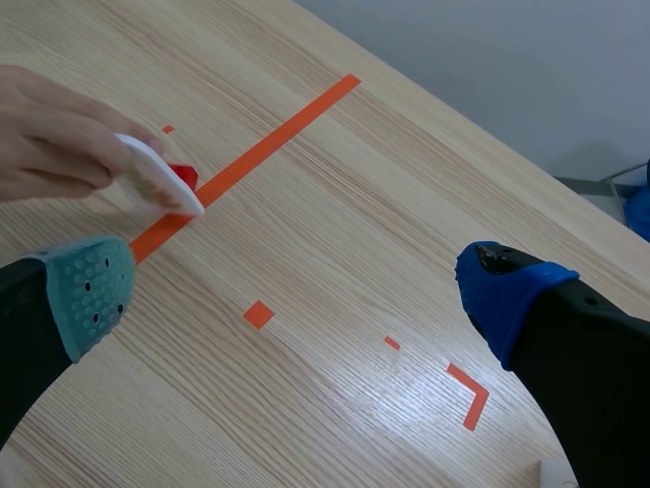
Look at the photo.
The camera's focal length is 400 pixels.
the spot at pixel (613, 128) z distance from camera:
128.6 cm.
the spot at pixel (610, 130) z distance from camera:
129.7 cm.
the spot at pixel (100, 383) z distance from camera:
28.3 cm.
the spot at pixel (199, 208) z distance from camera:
34.3 cm.
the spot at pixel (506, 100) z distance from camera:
118.0 cm.
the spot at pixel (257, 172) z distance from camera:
40.7 cm.
